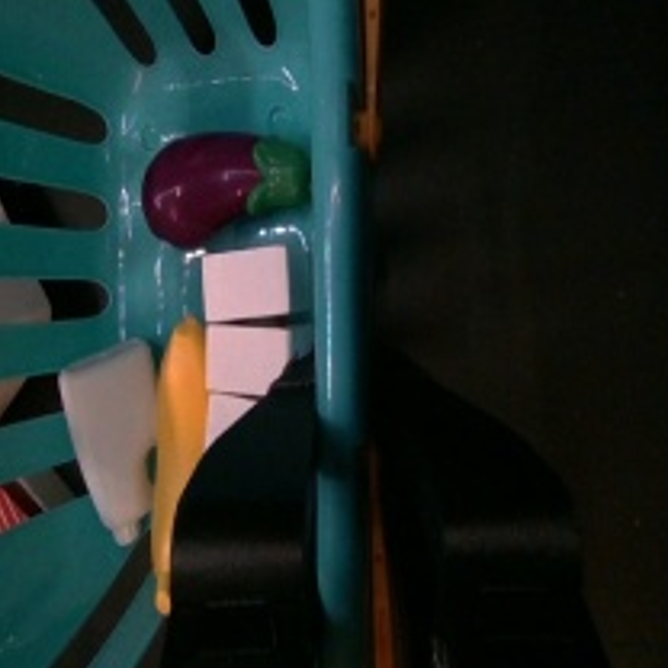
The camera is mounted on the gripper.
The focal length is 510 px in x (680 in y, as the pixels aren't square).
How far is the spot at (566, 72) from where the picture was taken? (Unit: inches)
~7.7 in.
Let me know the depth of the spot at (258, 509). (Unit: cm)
~7.4 cm.
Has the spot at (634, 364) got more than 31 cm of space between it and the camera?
No.
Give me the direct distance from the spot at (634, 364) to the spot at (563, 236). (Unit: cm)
~4.5 cm.
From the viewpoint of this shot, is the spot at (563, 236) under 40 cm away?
Yes.
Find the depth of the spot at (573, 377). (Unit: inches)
~8.1 in.
